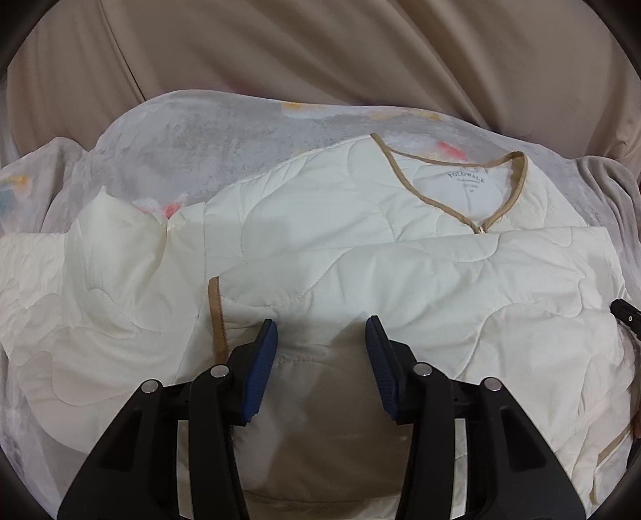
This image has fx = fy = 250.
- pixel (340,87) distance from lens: 30.0 cm
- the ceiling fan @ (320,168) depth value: not in this picture
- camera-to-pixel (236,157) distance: 25.4 cm
